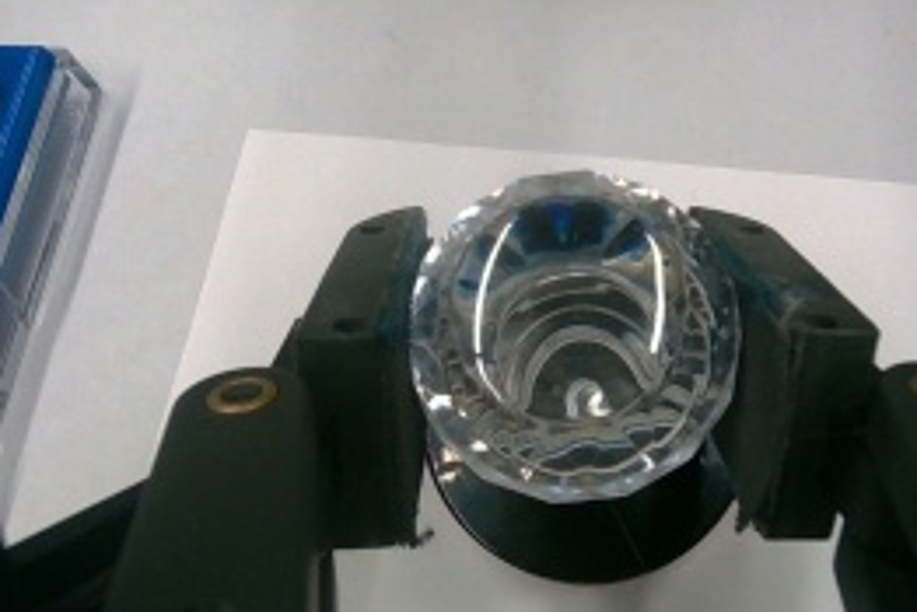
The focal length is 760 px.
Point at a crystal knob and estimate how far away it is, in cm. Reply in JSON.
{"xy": [572, 306], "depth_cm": 10.3}
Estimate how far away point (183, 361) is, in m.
0.14
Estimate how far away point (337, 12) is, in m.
0.17
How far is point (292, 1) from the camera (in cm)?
17.0
